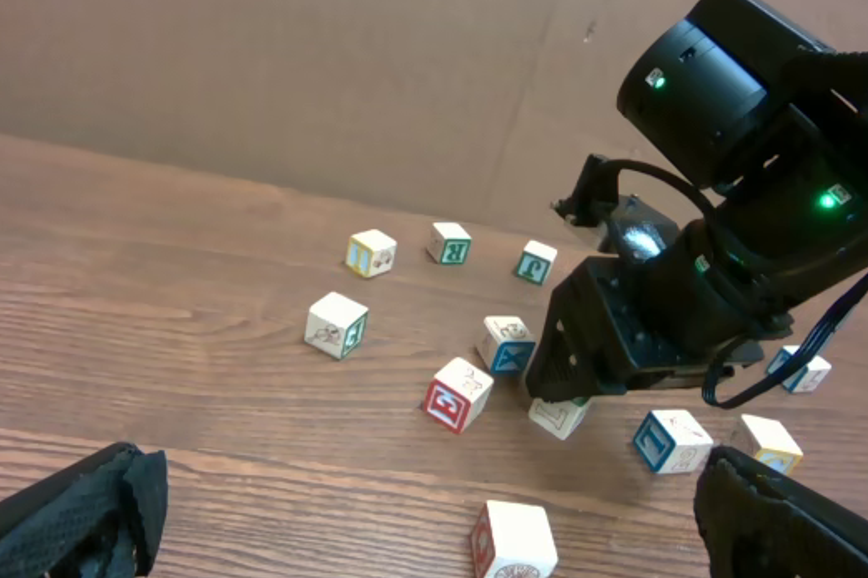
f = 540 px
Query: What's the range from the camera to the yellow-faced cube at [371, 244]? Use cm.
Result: 46.1 cm
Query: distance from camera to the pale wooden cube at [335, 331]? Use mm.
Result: 361 mm
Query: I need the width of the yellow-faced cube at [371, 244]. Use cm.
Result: 4.0 cm
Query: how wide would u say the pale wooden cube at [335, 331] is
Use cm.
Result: 3.9 cm
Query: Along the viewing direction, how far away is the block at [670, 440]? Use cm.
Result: 33.8 cm
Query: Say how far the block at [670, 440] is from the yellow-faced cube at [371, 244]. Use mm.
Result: 268 mm
